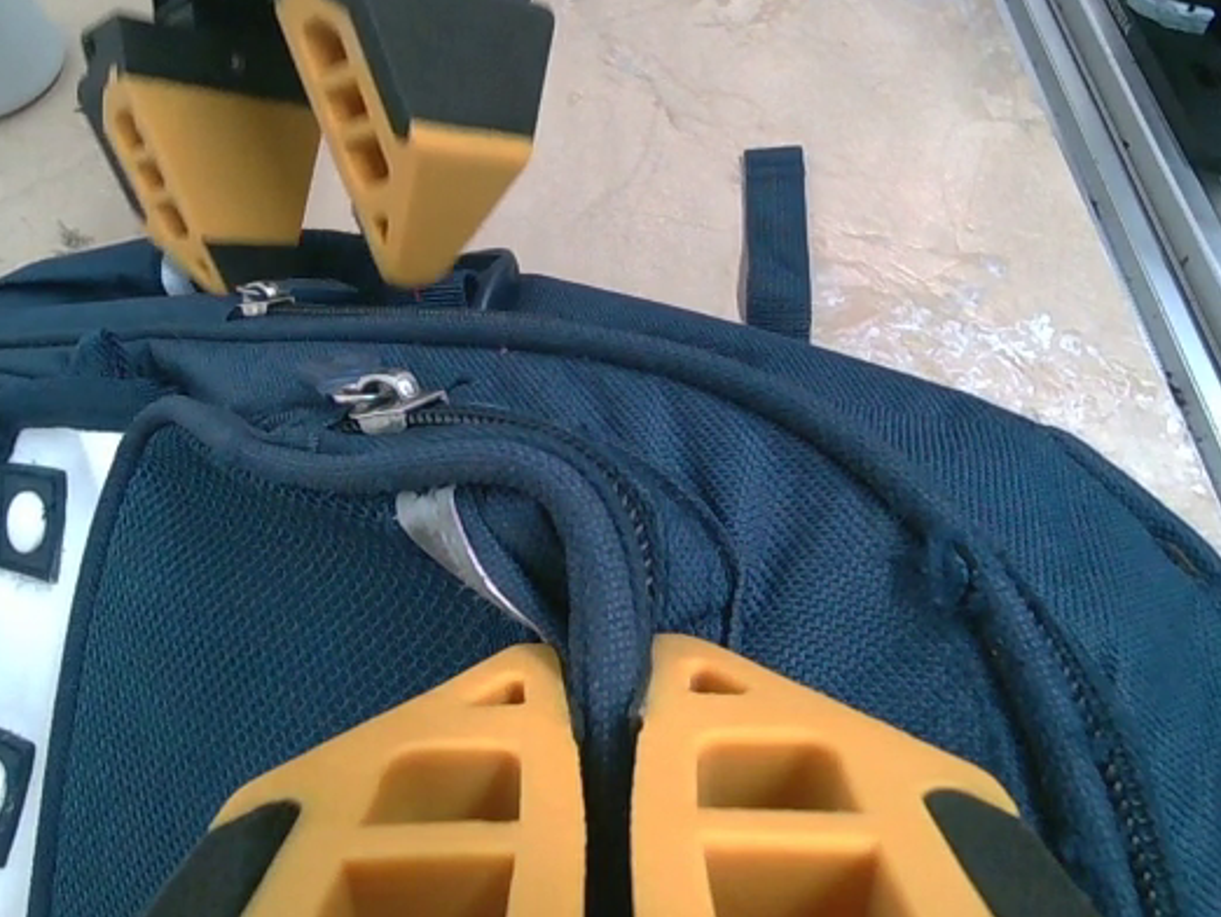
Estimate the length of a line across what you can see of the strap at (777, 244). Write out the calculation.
Actual span ≈ 2.4 cm
Opposite edges: (744, 244), (808, 244)
Span in the image = 808 - 744 = 64 px
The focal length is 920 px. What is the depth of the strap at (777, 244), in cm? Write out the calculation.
Distance from the camera = focal length × actual span / span in the image = 920 × 2.4 / 64 = 34.5 cm
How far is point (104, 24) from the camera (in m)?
0.218
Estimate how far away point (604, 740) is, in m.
0.073
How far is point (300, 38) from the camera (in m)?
0.179
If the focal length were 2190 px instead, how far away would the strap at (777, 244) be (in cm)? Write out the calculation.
Distance from the camera = focal length × actual span / span in the image = 2190 × 2.4 / 64 = 82.1 cm
